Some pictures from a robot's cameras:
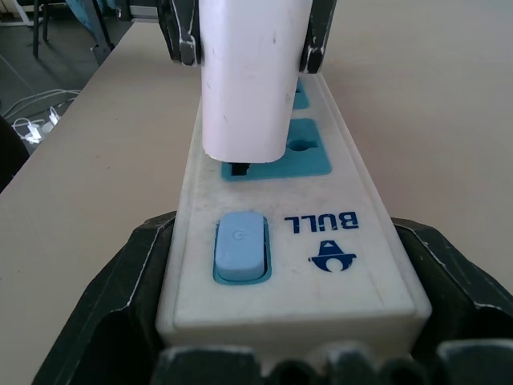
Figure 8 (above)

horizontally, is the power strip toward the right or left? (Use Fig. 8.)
Right

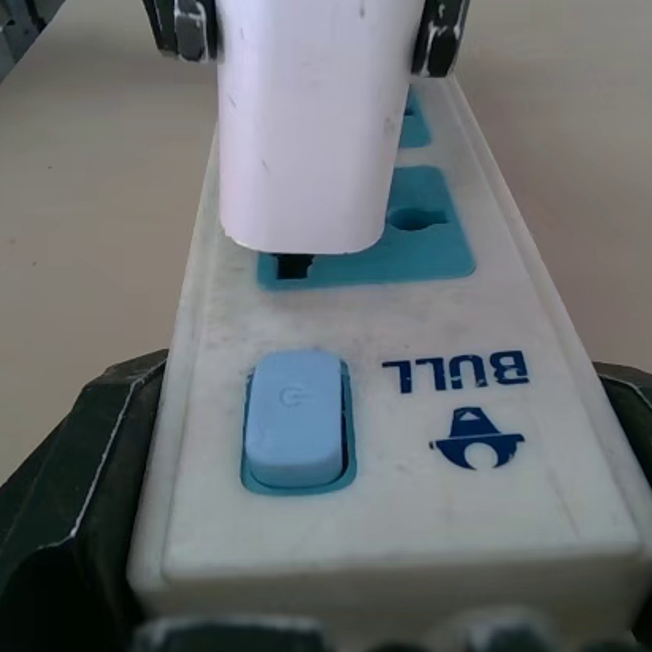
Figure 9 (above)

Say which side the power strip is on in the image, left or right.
Right

